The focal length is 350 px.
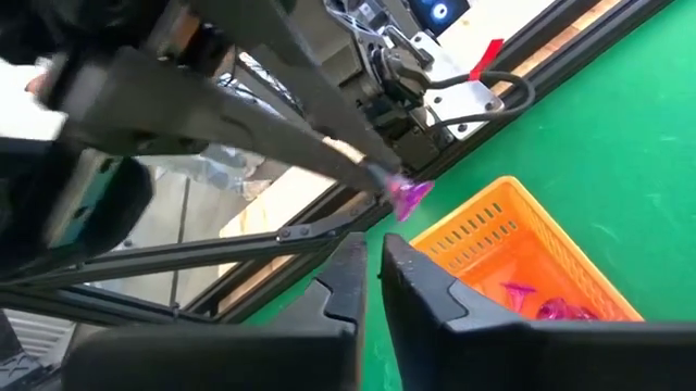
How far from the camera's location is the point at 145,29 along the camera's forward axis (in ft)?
0.341

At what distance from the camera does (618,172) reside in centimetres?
25.0

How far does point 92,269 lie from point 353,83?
0.294 meters

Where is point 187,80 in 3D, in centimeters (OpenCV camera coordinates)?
(-4.2, -3.0, 9.5)

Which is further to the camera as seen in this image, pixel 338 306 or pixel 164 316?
pixel 164 316

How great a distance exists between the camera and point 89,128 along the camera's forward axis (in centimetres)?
9.1

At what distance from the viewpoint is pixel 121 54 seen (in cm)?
8.8

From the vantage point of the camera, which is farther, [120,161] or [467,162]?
[467,162]

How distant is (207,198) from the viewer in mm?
2789

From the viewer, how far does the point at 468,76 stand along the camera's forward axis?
1.084 ft

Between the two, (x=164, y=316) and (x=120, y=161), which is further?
(x=164, y=316)

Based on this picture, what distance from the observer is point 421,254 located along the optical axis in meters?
0.089

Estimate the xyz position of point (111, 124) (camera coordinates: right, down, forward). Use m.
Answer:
(-0.061, -0.018, 0.092)

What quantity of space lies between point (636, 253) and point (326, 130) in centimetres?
23.1

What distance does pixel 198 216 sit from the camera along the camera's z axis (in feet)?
8.938

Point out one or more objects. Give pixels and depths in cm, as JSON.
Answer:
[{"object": "orange tray", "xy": [511, 250], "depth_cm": 26.8}]

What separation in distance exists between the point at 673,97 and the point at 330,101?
0.927 feet

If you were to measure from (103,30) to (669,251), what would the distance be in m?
0.296
